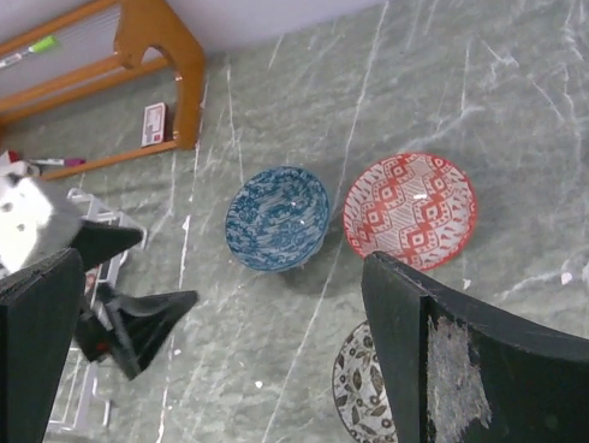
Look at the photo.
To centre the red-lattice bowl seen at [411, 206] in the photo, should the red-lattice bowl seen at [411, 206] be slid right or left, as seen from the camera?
Left.

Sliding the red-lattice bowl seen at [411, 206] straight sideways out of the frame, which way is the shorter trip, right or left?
Right.

